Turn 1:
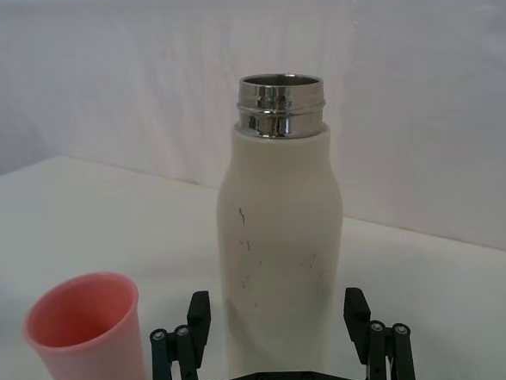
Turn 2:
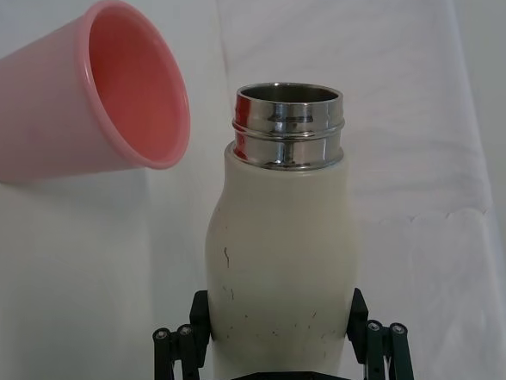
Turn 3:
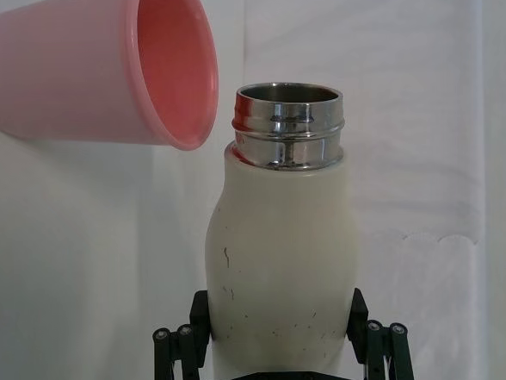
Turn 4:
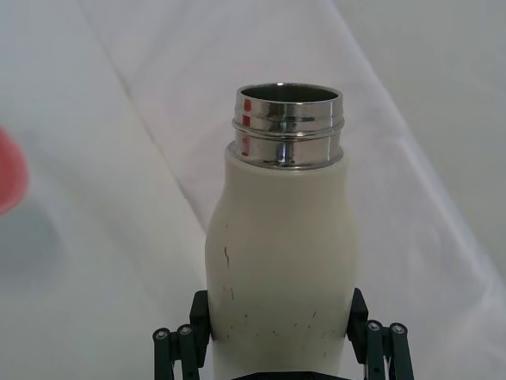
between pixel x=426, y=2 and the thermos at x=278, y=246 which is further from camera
Pixel x=426, y=2.
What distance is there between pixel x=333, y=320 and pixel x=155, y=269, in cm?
25.3 centimetres.
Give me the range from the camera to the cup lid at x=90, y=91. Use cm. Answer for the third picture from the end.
11.2 centimetres.
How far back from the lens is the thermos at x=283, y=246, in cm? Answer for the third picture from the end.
12.1 centimetres.
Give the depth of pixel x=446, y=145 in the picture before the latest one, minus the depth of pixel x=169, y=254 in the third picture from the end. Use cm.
10.8 centimetres.
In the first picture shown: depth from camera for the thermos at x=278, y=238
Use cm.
14.9 centimetres.
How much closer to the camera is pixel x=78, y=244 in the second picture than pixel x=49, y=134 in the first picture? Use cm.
50.3 centimetres.
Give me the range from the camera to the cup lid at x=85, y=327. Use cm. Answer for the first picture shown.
25.8 centimetres.
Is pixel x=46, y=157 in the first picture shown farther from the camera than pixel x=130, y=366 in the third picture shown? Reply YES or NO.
YES.
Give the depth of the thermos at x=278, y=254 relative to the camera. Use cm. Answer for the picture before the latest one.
12.4 centimetres.
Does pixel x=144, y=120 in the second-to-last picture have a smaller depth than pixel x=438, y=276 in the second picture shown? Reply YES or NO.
YES.
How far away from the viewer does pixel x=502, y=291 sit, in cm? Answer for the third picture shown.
40.3 centimetres.
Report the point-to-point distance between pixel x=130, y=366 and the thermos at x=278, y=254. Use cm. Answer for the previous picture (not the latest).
17.1 centimetres.
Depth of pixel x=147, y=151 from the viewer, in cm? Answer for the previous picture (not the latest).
25.6 centimetres.
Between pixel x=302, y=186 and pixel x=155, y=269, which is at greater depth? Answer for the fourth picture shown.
Pixel x=155, y=269.
